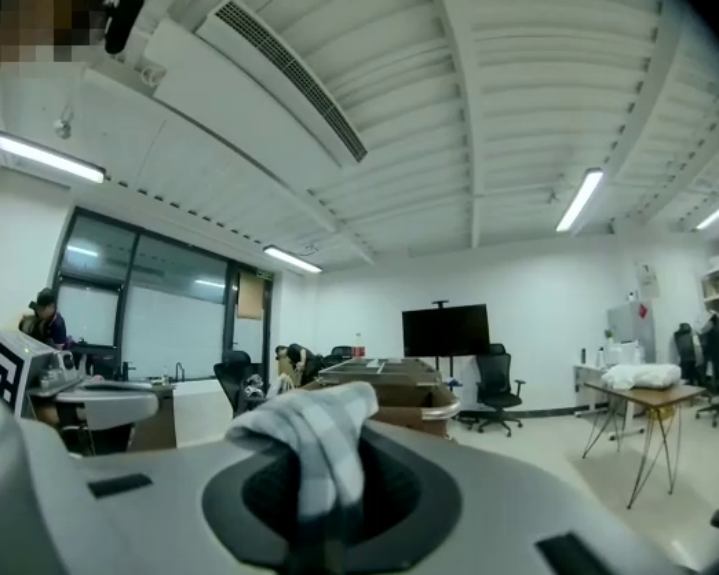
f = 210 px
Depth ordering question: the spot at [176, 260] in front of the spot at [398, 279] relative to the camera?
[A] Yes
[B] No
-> [A]
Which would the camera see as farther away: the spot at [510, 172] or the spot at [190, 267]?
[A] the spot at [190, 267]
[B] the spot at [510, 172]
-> [A]
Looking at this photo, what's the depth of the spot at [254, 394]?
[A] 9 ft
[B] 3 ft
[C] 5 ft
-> [C]
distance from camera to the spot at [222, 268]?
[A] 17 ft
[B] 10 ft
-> [B]
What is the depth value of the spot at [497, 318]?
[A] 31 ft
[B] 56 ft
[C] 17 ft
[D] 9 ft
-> [D]
